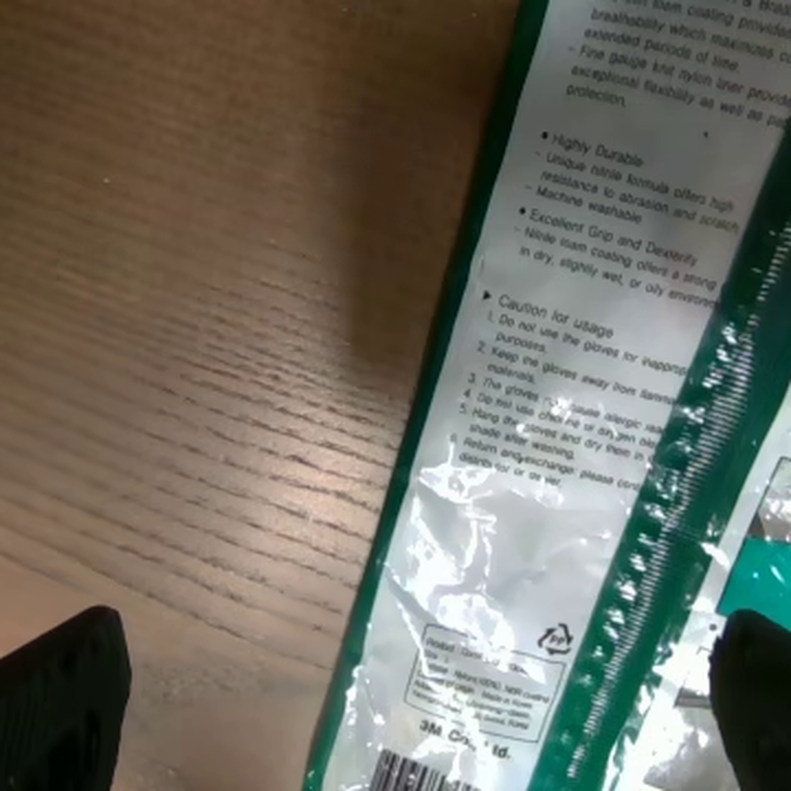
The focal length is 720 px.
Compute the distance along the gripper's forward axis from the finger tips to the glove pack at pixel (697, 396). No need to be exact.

6 cm.

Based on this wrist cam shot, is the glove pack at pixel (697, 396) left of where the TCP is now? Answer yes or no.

No.

